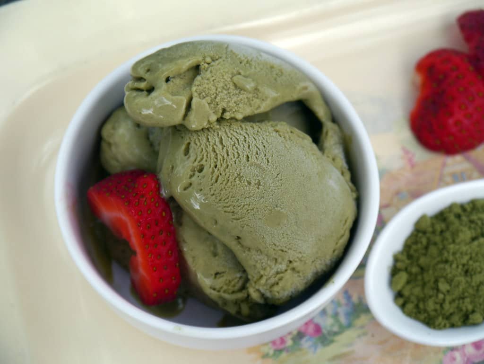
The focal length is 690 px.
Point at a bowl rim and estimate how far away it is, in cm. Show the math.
Position in the image: (247, 327)
Opposite edges: (59, 218), (378, 189)
Apparent size = sqrt((378 - 59)**2 + (218 - 189)**2) = 320 px
Physical size ~ 9.1 cm
Depth = focal length * physical size / apparent size = 690 * 9.1 / 320 = 19.6 cm
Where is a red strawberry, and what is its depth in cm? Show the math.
Position in the image: (141, 230)
Opposite edges: (117, 173), (169, 299)
Apparent size = sqrt((169 - 117)**2 + (299 - 173)**2) = 136 px
Physical size ~ 3.8 cm
Depth = focal length * physical size / apparent size = 690 * 3.8 / 136 = 19.3 cm
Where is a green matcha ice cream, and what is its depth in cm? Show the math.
Position in the image: (238, 169)
Opposite edges: (168, 49), (306, 286)
Apparent size = sqrt((306 - 168)**2 + (286 - 49)**2) = 274 px
Physical size ~ 7.6 cm
Depth = focal length * physical size / apparent size = 690 * 7.6 / 274 = 19.1 cm
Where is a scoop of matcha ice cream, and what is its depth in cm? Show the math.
Position in the image: (213, 84)
Opposite edges: (125, 87), (313, 83)
Apparent size = sqrt((313 - 125)**2 + (87 - 83)**2) = 188 px
Physical size ~ 5.2 cm
Depth = focal length * physical size / apparent size = 690 * 5.2 / 188 = 19.1 cm
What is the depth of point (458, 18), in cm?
26.1
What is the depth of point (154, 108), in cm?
18.6
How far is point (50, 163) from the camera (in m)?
0.240
